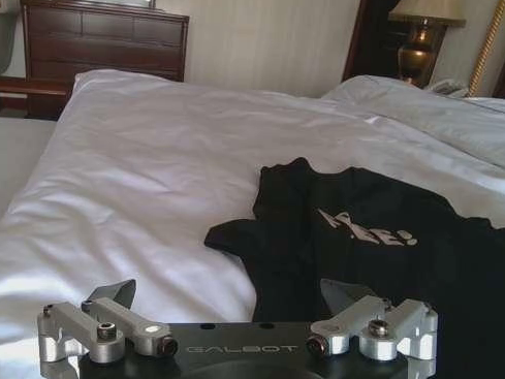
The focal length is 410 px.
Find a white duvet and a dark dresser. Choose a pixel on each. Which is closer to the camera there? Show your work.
White duvet: at (151, 160), depth ≈ 75.0 cm
Dark dresser: at (73, 38), depth ≈ 289.9 cm
Compare the depths: 75.0 < 289.9
Closer to the camera: white duvet
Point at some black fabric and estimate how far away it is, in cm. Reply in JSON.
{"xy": [357, 225], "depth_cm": 60.4}
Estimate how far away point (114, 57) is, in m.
3.001
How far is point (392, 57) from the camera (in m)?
3.542
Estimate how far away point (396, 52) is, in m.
3.516
